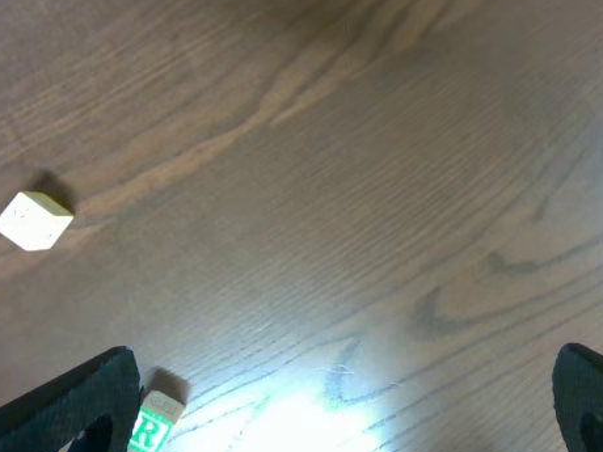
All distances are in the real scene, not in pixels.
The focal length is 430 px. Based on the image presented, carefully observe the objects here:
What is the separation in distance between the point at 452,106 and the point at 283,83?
0.14 metres

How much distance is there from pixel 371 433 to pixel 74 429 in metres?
0.31

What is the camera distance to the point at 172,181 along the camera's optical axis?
34.1 centimetres

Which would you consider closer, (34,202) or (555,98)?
(34,202)

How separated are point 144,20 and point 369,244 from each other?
0.25m

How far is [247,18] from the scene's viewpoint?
0.34 meters

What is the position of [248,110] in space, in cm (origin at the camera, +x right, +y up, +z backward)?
(-4.1, 9.1, -34.1)

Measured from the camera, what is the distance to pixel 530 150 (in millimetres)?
339

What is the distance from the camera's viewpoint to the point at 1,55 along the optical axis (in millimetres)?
341

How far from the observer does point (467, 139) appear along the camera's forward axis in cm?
34.0

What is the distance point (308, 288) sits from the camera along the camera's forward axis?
0.34m

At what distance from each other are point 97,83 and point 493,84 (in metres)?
0.32

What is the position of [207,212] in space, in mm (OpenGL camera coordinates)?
(-72, 10, -341)

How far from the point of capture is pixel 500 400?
0.34m

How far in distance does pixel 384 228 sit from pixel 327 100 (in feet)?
0.37

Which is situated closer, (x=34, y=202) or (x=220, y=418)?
(x=34, y=202)

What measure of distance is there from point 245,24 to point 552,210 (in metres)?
0.29

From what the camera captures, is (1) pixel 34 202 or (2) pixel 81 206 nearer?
(1) pixel 34 202

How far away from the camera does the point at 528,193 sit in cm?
33.9

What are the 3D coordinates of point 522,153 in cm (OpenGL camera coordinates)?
(18.5, 6.0, -33.9)

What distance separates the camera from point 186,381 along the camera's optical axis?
1.120 ft
